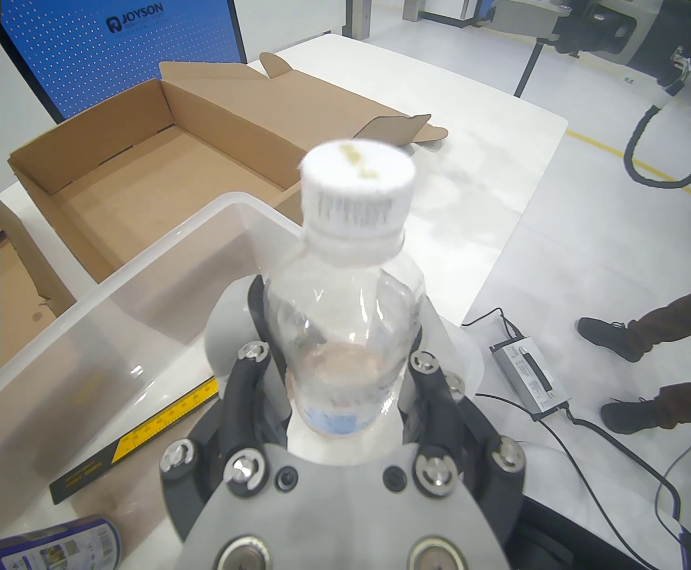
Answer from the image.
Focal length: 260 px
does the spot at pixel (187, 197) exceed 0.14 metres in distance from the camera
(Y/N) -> Y
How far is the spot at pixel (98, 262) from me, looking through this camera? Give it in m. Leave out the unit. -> 0.235
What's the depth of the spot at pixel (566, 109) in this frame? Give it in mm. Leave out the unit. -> 2028
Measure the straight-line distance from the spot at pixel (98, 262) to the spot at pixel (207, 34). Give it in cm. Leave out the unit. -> 263.9
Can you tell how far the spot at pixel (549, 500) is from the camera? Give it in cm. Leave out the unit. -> 48.1
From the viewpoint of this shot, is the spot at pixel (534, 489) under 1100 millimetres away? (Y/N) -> Y
